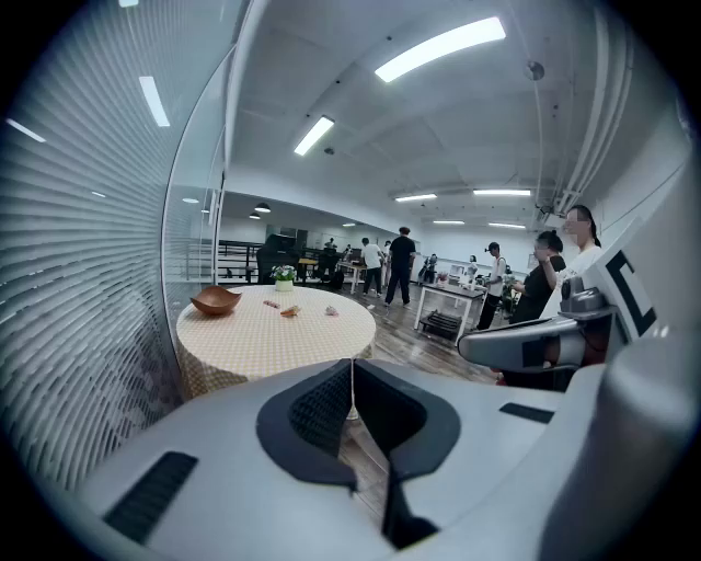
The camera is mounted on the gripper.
the bowl near <216, 299> observed depth	69 cm
real distance pixel <323, 325> to the bowl near <216, 299>	56 cm
pixel <432, 320> camera depth	258 cm
distance pixel <368, 251> to pixel <414, 213>	342 cm
3D dist pixel <269, 278> to pixel <432, 320>	253 cm
pixel <315, 327> observed depth	69 cm
